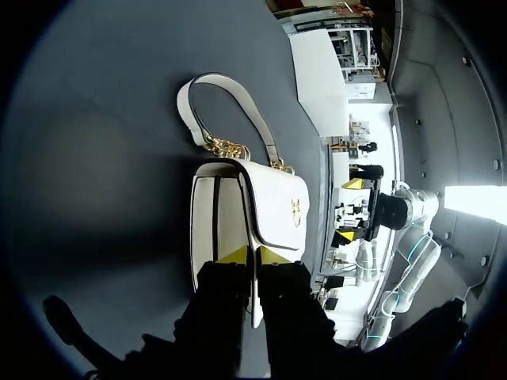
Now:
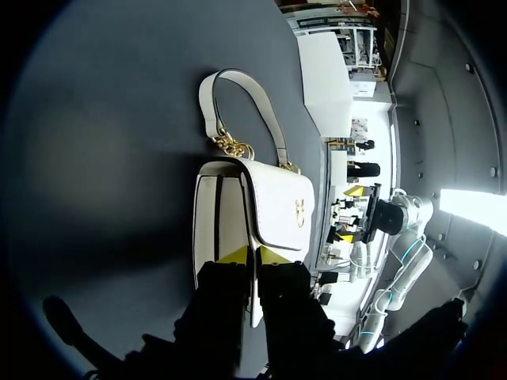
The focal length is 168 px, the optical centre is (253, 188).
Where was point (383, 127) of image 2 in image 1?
[384, 128]
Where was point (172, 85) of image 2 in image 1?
[155, 88]
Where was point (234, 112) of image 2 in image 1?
[219, 112]
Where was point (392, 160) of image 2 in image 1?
[395, 161]
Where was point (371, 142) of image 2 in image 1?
[374, 144]
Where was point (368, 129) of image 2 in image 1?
[370, 131]
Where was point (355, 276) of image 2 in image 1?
[361, 280]
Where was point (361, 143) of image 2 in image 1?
[364, 146]
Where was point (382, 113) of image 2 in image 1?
[383, 114]
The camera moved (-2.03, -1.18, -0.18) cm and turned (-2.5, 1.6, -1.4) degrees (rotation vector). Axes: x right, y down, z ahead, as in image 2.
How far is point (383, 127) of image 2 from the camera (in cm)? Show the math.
Same point in image 1: (384, 128)
Lens distortion: too large to triangulate
Estimated depth ≈ 366.9 cm
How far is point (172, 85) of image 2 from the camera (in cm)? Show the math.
Same point in image 1: (155, 88)
Lens distortion: too large to triangulate
Estimated depth ≈ 10.1 cm
